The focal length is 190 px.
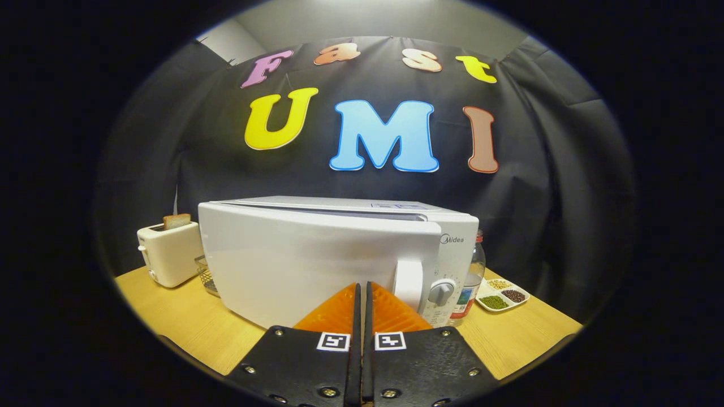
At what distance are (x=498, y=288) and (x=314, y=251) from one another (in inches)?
17.77

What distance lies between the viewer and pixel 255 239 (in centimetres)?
15.9

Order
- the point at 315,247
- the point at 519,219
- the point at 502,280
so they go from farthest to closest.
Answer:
the point at 519,219, the point at 502,280, the point at 315,247

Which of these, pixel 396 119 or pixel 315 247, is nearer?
pixel 315 247

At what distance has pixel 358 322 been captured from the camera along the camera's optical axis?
0.272ft

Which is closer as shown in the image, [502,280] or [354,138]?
[502,280]

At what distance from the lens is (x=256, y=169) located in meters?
0.556

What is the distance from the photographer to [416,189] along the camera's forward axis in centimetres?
55.1

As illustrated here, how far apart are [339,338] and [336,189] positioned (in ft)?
1.711

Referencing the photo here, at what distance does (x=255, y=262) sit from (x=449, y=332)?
0.616 feet

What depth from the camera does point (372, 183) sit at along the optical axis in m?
0.553

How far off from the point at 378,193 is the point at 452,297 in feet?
1.341

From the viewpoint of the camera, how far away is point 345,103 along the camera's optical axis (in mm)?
542

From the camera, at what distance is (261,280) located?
169 millimetres

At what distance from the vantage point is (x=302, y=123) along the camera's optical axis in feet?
1.786

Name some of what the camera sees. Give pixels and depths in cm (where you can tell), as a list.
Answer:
- white toaster (169, 254)
- small wire basket (206, 276)
- wooden counter (186, 322)
- microwave (317, 260): 14.9 cm
- control knob (441, 292): 19.2 cm
- bottle (474, 271): 22.9 cm

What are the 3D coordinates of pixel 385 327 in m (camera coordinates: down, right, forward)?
(0.070, 0.010, 0.078)

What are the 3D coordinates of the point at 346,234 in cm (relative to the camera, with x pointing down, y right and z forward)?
(2.1, -1.6, 14.1)
